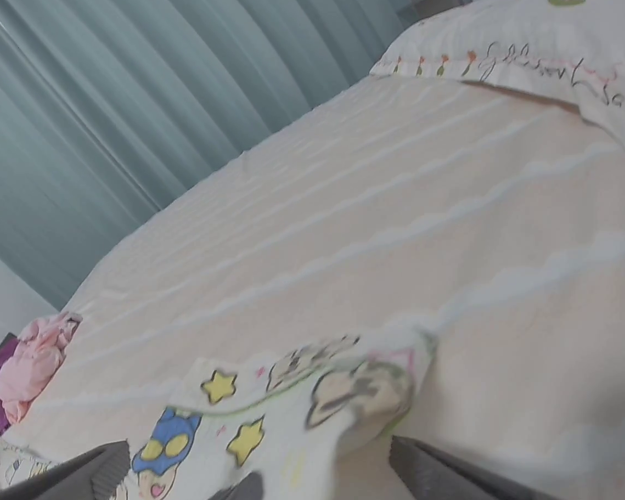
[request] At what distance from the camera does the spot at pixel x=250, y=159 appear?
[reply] Its depth is about 79.3 cm.
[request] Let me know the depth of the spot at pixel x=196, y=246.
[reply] That's 41.7 cm.
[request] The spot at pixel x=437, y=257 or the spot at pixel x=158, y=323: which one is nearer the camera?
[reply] Looks like the spot at pixel x=437, y=257.
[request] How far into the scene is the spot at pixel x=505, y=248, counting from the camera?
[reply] 13.8 cm or so.
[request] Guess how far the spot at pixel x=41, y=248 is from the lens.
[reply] About 149.0 cm.
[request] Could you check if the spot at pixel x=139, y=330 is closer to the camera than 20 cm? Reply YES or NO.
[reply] NO
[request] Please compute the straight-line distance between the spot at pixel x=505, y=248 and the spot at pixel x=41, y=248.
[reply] Around 244.5 cm.
